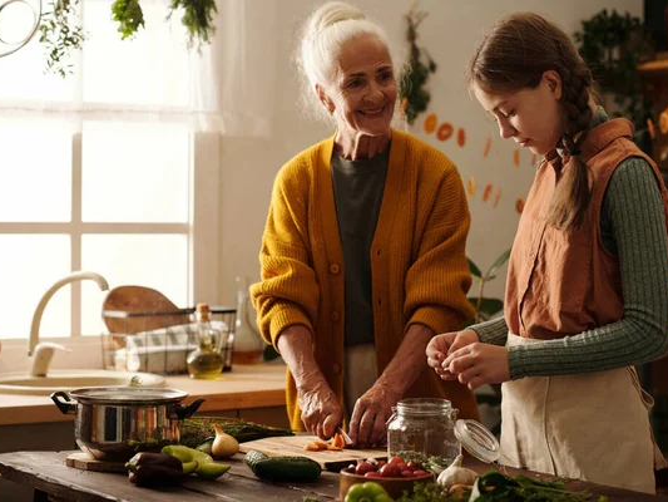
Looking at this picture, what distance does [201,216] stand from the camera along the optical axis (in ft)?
12.6

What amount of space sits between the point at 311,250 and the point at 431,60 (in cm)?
195

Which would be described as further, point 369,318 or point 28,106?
point 28,106

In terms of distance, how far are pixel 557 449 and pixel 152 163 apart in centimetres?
225

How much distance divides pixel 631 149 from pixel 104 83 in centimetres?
228

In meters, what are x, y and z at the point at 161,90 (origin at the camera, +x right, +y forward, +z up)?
(-0.59, 3.75, 0.54)

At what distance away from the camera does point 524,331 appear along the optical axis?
194 centimetres

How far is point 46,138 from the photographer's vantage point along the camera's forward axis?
3629mm

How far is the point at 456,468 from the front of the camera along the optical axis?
1.66 meters

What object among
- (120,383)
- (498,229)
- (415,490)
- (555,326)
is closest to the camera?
(415,490)

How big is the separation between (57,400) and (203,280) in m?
1.84

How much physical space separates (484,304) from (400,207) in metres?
1.69

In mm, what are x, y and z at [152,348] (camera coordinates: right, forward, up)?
(-569, 3471, -304)

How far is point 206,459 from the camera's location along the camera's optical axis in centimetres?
190

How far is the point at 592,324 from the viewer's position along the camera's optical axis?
1833mm

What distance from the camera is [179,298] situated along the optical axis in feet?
12.6

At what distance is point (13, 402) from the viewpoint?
2910 millimetres

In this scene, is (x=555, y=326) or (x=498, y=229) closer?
(x=555, y=326)

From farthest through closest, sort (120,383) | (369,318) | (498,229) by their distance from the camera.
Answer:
(498,229) → (120,383) → (369,318)

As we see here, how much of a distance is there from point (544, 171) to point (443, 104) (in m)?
2.30

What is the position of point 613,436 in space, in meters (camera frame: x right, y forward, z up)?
(0.47, 1.85, -0.31)

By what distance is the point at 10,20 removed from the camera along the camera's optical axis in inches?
130

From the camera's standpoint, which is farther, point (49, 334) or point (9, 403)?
point (49, 334)
